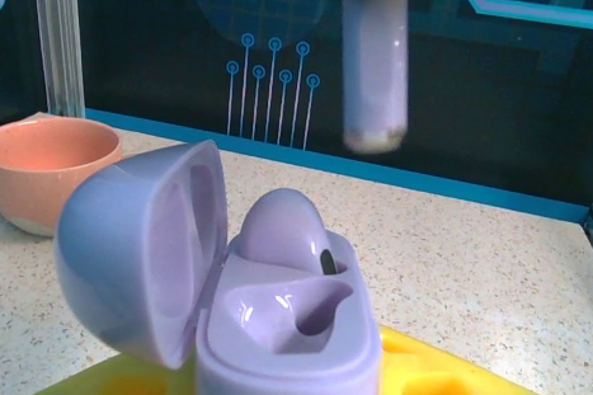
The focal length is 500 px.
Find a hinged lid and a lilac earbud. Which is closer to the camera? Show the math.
Hinged lid: pixel (140, 241), depth ~ 5.2 cm
Lilac earbud: pixel (283, 234), depth ~ 7.2 cm
Comparison: 5.2 < 7.2
Answer: hinged lid
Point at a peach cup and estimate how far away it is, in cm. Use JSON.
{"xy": [34, 159], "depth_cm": 46.1}
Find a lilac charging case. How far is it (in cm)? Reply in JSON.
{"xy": [269, 305], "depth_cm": 6.3}
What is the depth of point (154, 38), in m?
0.677
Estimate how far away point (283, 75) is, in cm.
64.9
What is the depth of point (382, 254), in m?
0.458
